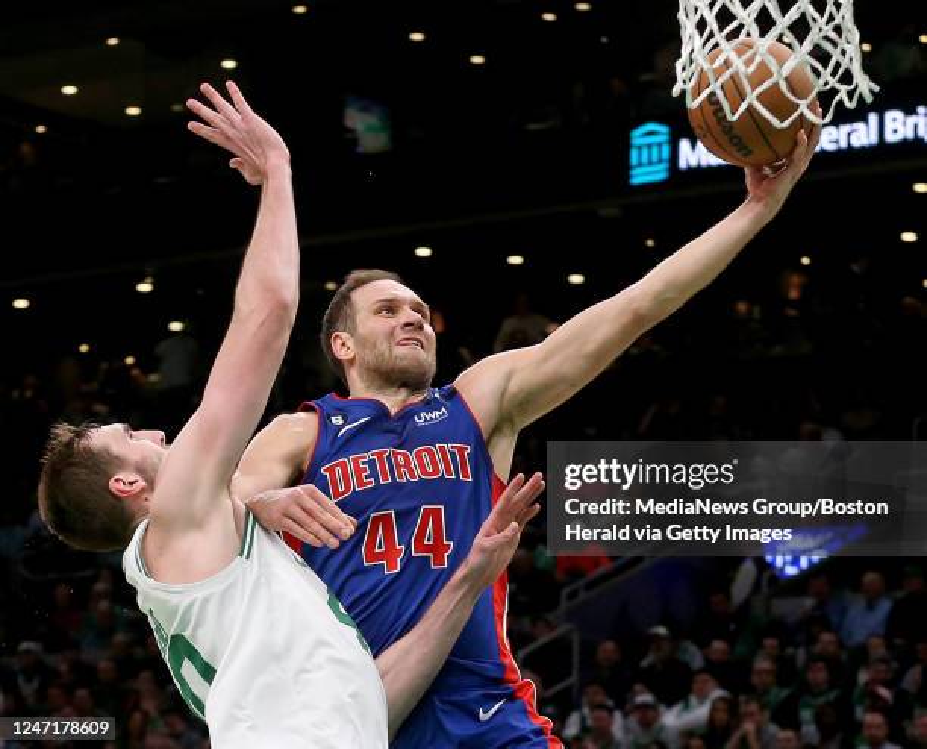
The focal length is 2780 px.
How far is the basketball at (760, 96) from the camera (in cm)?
649.0
